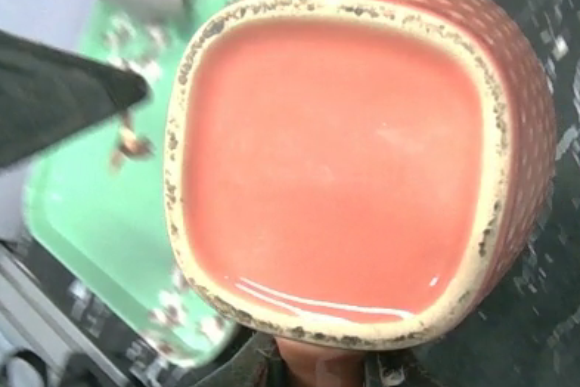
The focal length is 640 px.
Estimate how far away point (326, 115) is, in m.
0.089
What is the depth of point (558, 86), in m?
0.323
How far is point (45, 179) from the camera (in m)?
0.585
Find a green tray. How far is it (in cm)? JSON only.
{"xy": [92, 188], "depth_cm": 54.5}
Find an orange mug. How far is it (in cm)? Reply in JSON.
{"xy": [362, 124], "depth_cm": 8.8}
